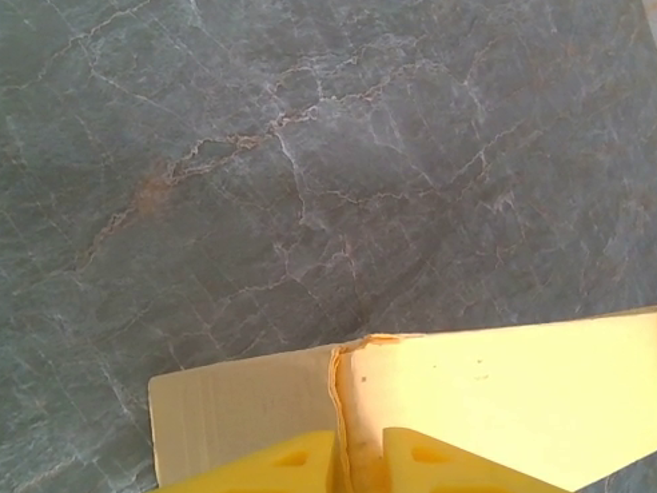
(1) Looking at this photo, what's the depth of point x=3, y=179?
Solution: 16.0 cm.
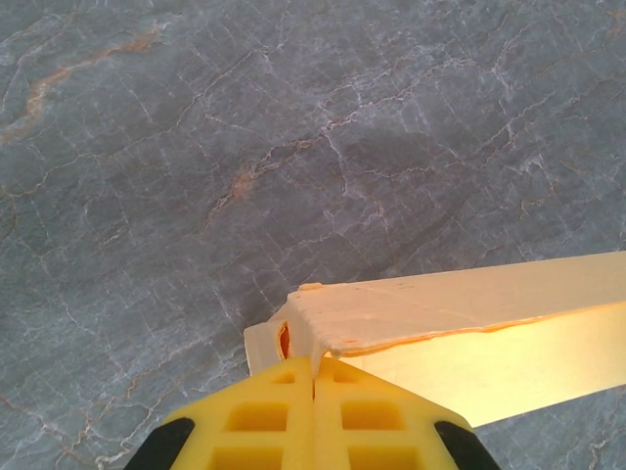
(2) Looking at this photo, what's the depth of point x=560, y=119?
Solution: 29.1 cm.
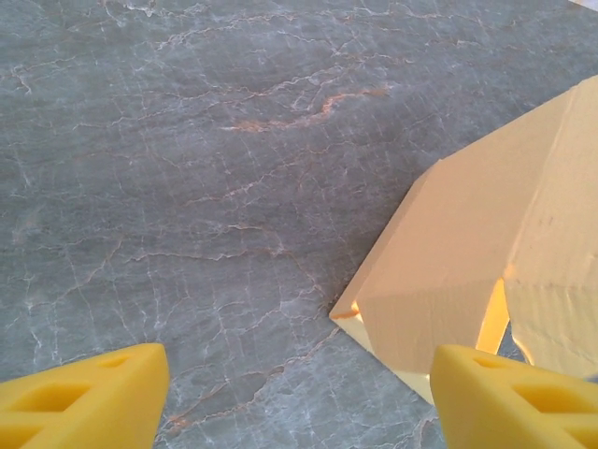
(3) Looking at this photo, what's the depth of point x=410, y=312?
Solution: 17.7 cm.
